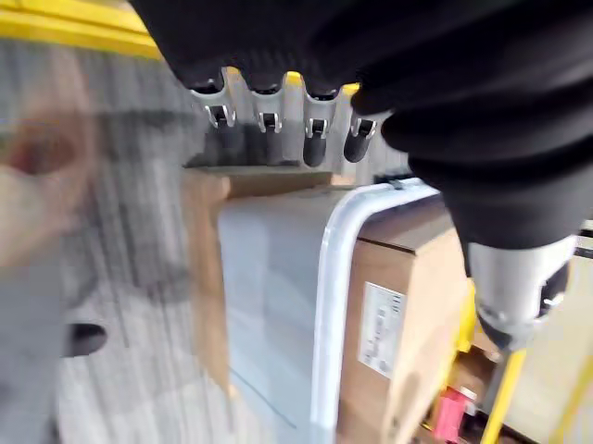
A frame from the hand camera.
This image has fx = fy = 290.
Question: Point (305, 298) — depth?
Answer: It's roughly 37.4cm from the lens.

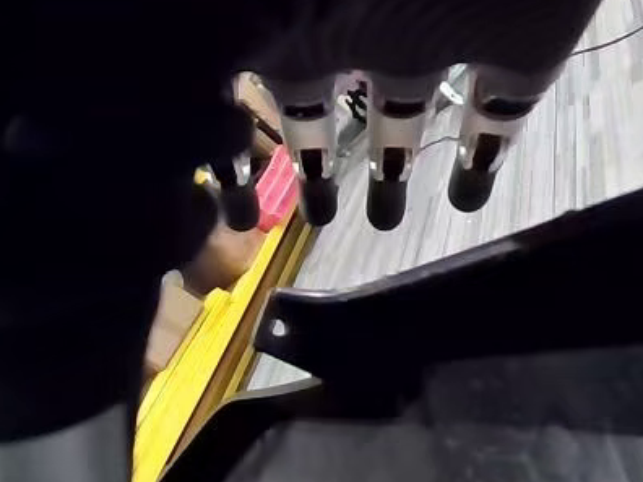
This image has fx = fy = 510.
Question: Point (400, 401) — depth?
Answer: It's roughly 13.9cm from the lens.

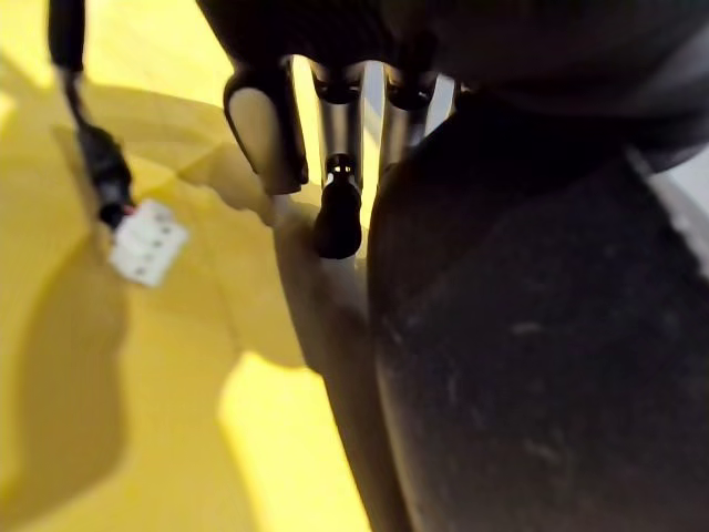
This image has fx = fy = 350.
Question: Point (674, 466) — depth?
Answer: It's roughly 4.2cm from the lens.

